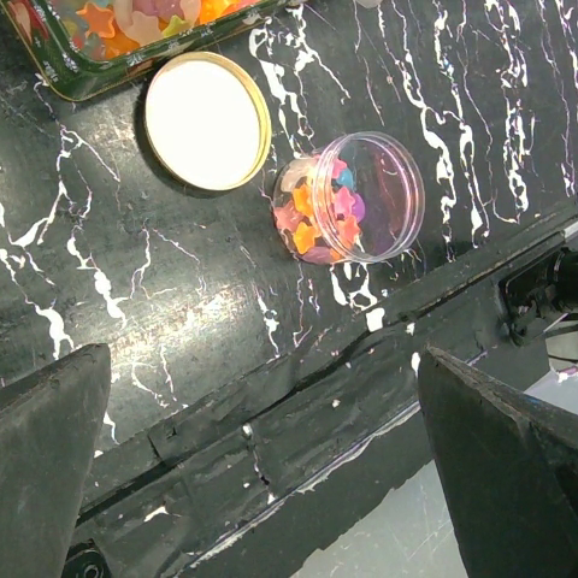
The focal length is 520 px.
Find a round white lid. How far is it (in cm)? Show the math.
Location: (206, 114)
Edge pixels: (158, 72), (256, 170)
Span in pixels = √((256 - 158)² + (170 - 72)²) = 139 px
Physical span ≈ 8.5 cm
Depth = focal length × physical span / span in pixels = 520 × 8.5 / 139 = 31.8 cm
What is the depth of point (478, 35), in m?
0.48
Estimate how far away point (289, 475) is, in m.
0.37
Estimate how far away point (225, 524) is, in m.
0.34
